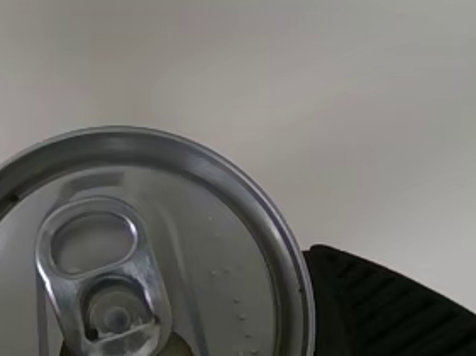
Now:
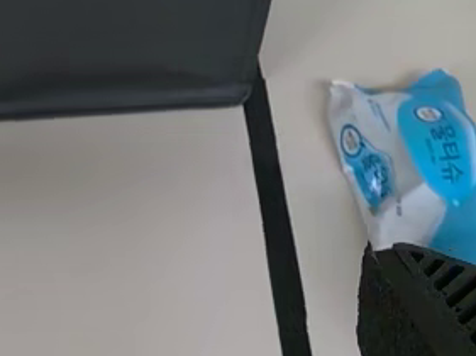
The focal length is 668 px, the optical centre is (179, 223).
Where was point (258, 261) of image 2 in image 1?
out of view
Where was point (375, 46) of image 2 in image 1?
out of view
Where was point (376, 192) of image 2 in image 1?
out of view
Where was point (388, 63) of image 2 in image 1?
out of view
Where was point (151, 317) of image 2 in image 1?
[380, 221]
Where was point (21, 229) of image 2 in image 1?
[219, 64]
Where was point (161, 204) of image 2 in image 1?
[420, 61]
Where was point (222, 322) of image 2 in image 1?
out of view
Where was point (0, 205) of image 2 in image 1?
[195, 24]
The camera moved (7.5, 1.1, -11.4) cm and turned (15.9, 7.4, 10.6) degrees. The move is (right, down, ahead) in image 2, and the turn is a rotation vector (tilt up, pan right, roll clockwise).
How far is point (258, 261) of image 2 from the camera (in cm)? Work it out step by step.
Match in image 1: out of view, so can't triangulate
Depth ≈ 43.2 cm
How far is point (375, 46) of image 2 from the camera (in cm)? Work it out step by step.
Match in image 1: out of view, so can't triangulate
Depth ≈ 50.2 cm
